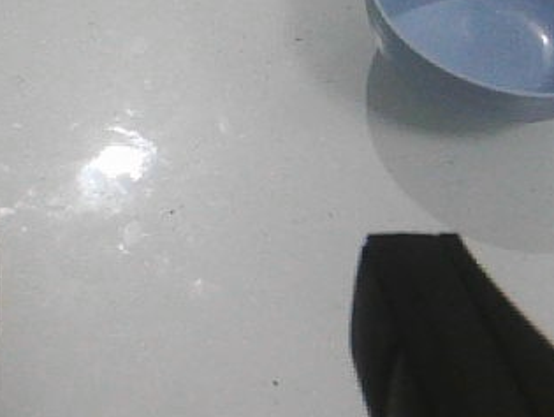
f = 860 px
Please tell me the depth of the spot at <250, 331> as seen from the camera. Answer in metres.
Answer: 0.372
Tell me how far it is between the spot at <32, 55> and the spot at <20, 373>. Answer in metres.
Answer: 0.163
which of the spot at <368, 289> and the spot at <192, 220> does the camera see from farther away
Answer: spot at <192, 220>
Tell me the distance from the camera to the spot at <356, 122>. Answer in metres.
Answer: 0.428
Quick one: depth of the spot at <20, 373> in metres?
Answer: 0.354
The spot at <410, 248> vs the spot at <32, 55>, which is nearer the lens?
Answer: spot at <410, 248>
